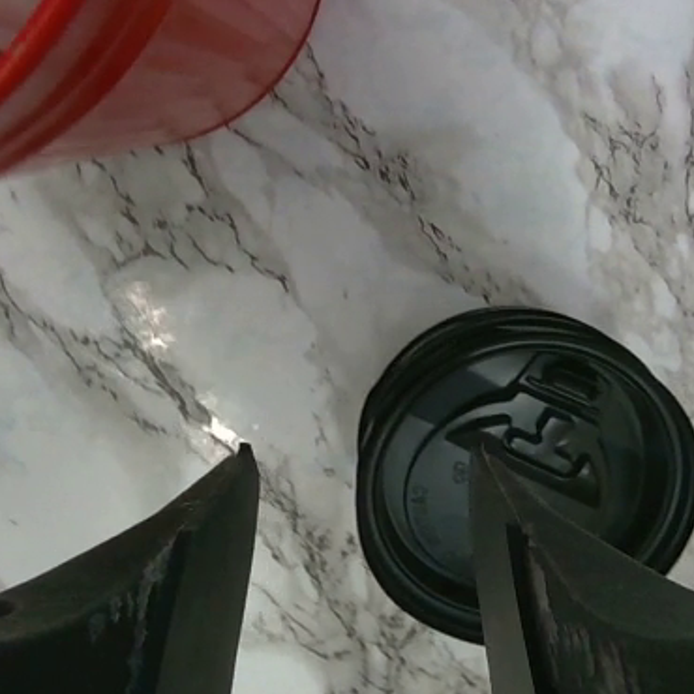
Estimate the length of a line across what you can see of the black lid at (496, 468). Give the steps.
Real span ~ 9.2 cm
Edge pixels: (357, 522), (675, 399)
Span in pixels = sqrt((675 - 357)**2 + (522 - 399)**2) = 341 px
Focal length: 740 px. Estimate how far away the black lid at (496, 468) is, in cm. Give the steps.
Distance from the camera = focal length * real span / span in pixels = 740 * 9.2 / 341 = 20.0 cm
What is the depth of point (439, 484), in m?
0.21
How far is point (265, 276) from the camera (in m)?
0.22
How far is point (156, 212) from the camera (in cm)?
21.2
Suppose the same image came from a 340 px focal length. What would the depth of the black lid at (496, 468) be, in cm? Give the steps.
Distance from the camera = focal length * real span / span in pixels = 340 * 9.2 / 341 = 9.2 cm
